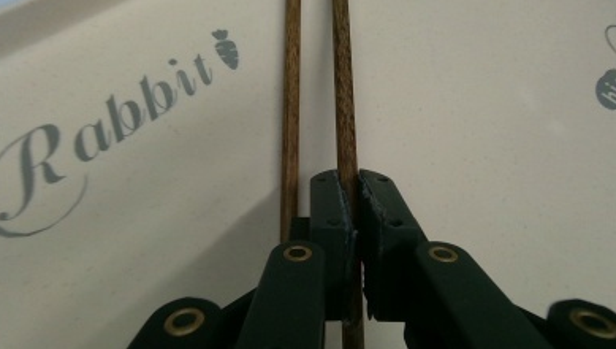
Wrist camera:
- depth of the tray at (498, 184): 14.1cm.
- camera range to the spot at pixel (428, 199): 13.4cm.
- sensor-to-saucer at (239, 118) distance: Saucer not found.
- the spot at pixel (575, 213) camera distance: 14.2cm.
